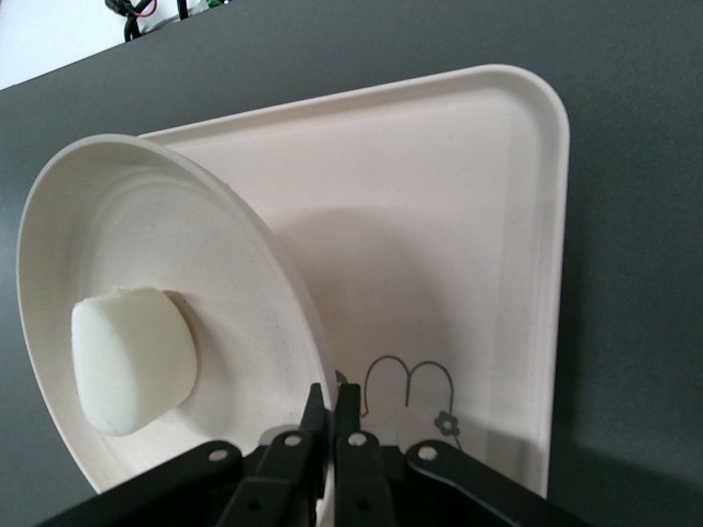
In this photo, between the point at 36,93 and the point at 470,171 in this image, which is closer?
the point at 470,171

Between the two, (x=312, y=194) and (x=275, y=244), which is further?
(x=312, y=194)

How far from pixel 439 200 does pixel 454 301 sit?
4.5cm

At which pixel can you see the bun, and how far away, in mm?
(132, 357), 175 mm

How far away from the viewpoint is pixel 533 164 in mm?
170

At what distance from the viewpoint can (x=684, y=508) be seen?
137 millimetres

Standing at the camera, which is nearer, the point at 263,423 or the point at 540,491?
the point at 540,491

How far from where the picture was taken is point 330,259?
21.3cm

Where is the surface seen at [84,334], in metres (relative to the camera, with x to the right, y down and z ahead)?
(-0.115, 0.029, 0.179)

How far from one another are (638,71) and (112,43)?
1.286 feet

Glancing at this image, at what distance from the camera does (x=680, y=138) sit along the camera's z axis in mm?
145

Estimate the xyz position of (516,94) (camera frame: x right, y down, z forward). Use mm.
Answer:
(67, -70, 175)

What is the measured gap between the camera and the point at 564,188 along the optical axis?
15.9cm

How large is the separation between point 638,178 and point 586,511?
0.395 ft

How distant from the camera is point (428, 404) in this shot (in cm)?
18.1

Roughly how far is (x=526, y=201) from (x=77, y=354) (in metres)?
0.200

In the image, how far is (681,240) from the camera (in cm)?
14.1

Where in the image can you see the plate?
(236,275)

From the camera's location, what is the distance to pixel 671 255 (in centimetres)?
14.2

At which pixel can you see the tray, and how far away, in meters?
(462, 220), 0.182 meters
